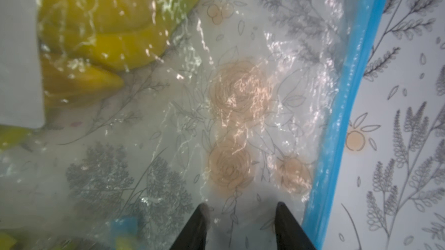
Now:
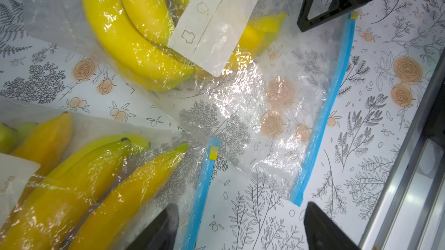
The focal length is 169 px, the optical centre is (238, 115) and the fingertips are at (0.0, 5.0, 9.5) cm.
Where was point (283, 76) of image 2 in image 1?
[245, 58]
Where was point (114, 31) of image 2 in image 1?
out of view
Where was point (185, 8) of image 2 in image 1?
out of view
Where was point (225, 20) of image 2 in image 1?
out of view
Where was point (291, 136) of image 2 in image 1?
[272, 185]
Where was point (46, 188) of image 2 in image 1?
out of view
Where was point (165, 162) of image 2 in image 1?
out of view
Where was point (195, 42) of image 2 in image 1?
out of view
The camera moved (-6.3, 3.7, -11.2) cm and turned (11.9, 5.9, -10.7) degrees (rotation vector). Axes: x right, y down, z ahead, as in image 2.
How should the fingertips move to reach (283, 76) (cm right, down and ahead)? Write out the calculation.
Match in image 1: (245, 58)
Lens distortion: small
With the camera's turn undone = (245, 58) rotated by (-11.9, -5.9, 10.7) degrees = (234, 95)
Disparity in x = 234 - 283 = -49 px
Pixels from centre = 234 - 238 = -4 px
Depth = (focal length · move right - pixels from centre · move ahead) / disparity = (169 · (-6.3) - (-4) · (-11.2)) / (-49) = (-1064.7 - 44.8) / (-49) = -1109.5 / (-49) = 22.6 cm
Right of the camera ≈ 6.1 cm
Down from the camera ≈ -4.8 cm
Offset = (right, down, depth) - fingertips = (6.1, -4.8, 22.6) - (0.0, 5.0, 9.5) = (6.1, -9.8, 13.1) cm
Between the fingers? no
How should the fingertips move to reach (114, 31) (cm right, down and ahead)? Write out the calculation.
Match in image 1: out of view, so can't triangulate
Depth by eye ≈ 14.7 cm
Right of the camera ≈ -10.9 cm
Down from the camera ≈ -6.9 cm
Offset = (right, down, depth) - fingertips = (-10.9, -6.9, 14.7) - (0.0, 5.0, 9.5) = (-10.9, -11.9, 5.2) cm
Between the fingers? no
